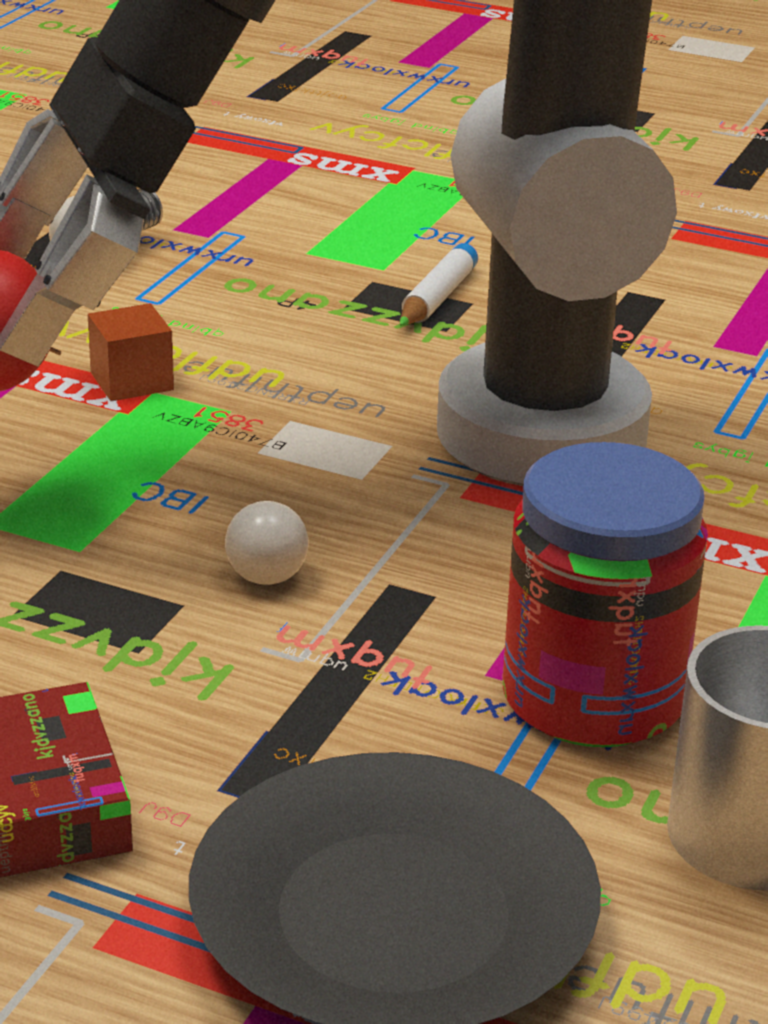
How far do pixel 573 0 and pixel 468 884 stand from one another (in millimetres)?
417

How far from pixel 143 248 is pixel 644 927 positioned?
66.4 centimetres

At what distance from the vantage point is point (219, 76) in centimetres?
158.1

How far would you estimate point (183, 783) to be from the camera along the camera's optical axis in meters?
0.856

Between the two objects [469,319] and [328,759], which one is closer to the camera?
[328,759]

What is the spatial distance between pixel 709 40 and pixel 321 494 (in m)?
0.791

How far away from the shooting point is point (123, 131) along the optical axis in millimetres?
918

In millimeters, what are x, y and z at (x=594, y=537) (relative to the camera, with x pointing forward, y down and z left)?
(827, 10, -85)

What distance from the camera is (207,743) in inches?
34.63

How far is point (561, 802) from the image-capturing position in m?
0.852

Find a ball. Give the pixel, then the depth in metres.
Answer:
(266,542), 0.959 metres

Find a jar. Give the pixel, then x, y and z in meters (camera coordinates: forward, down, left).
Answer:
[603, 593], at (0.836, 0.033, -0.090)

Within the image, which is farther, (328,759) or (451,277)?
(451,277)

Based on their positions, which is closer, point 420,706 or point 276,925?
point 276,925

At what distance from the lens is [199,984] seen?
75.8cm

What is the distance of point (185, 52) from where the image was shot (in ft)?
3.019

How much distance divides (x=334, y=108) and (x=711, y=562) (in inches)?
25.30

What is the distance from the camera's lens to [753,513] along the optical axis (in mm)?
1052

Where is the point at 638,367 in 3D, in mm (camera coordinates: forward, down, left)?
(1187, -84, -147)
